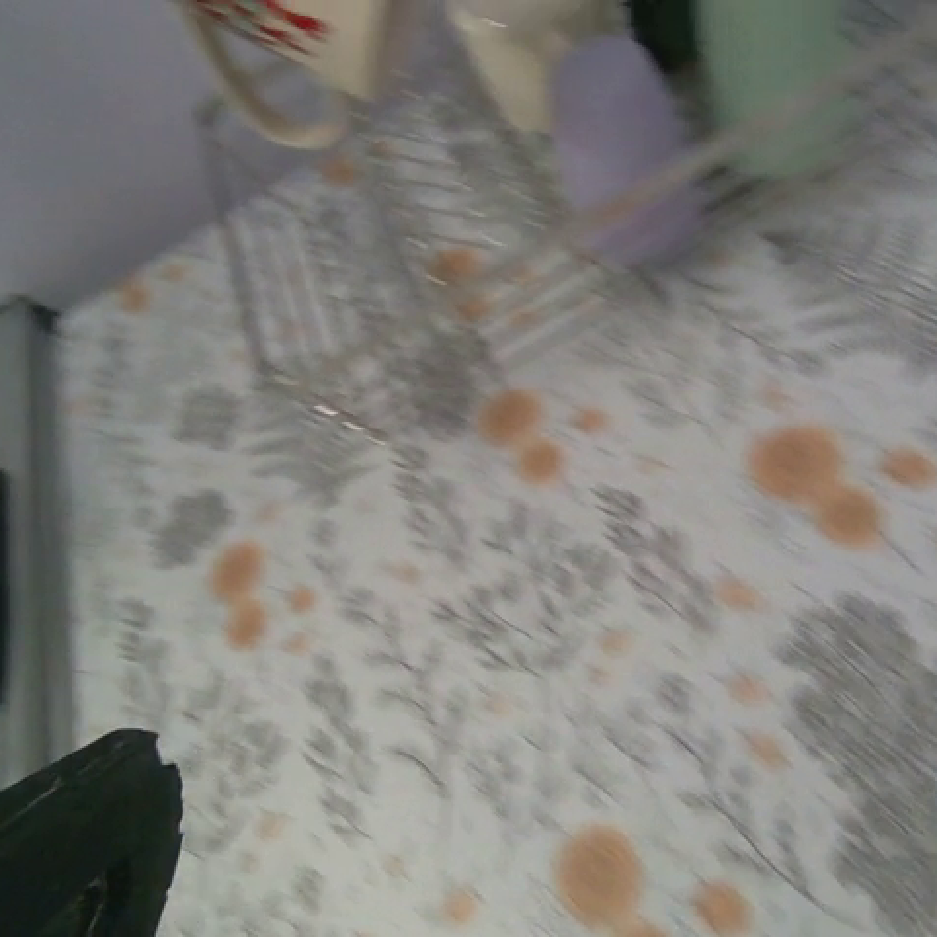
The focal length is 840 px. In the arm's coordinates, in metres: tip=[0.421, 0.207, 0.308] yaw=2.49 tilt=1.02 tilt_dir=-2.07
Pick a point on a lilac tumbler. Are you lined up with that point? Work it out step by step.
Lilac tumbler: at (615, 125)
Going straight down, the gripper lands at: (773, 935)
Offset right in the image ~ -0.024 m
Offset up in the image ~ 0.354 m
Image right, in the arm's axes = (cos(yaw), sin(yaw)) = (cos(2.49), sin(2.49)) = (-0.795, 0.606)
Image up, in the arm's axes = (-sin(yaw), cos(yaw)) = (-0.606, -0.795)
Move = offset right * image right + offset up * image up = -0.024 * (-0.795, 0.606) + 0.354 * (-0.606, -0.795) = (-0.195, -0.296) m
New position = tip + move = (0.421, 0.207) + (-0.195, -0.296) = (0.226, -0.089) m
Distance to move = sqrt((-0.195)**2 + (-0.296)**2) = 0.354 m
Lined up (within 0.02 m)? 0.354 >= 0.02, so no
